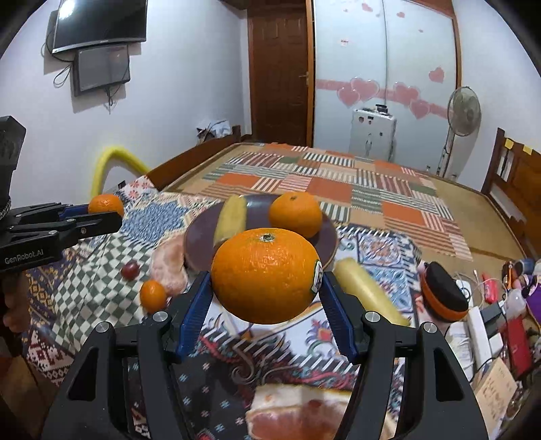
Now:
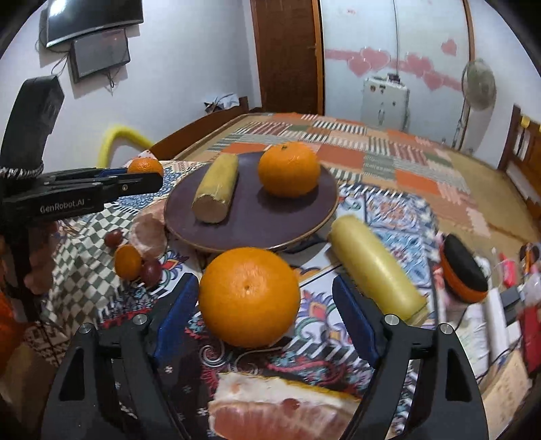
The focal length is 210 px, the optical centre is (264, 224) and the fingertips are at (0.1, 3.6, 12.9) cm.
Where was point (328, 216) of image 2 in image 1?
[330, 258]
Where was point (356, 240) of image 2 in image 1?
[352, 277]
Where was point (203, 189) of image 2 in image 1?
[222, 233]
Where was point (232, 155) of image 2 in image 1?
[241, 197]
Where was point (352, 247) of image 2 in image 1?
[349, 283]
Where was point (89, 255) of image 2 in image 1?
[104, 284]
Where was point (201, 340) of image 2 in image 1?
[232, 364]
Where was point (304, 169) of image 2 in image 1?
[310, 217]
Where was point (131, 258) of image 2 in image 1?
[156, 292]
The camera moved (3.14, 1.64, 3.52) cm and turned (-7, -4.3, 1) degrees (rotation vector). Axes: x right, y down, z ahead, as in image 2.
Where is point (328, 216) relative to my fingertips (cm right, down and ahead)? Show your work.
Match in image 1: (330, 258)
Lens distortion: too large to triangulate
Depth ≈ 17.8 cm
Right of the camera ≈ 5.7 cm
Down from the camera ≈ -0.8 cm
From the fingertips = (right, down, depth) − fingertips = (5.7, -0.8, 17.8) − (0.1, 3.6, 12.9) = (5.6, -4.4, 4.9) cm
Between the fingers? no
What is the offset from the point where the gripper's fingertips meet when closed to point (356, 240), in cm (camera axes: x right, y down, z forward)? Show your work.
Match in image 1: (352, 277)
Lens distortion: too large to triangulate
Depth ≈ 15.0 cm
Right of the camera ≈ 7.1 cm
Down from the camera ≈ 1.2 cm
From the fingertips = (right, down, depth) − fingertips = (7.1, 1.2, 15.0) − (0.1, 3.6, 12.9) = (7.0, -2.4, 2.1) cm
Between the fingers? no
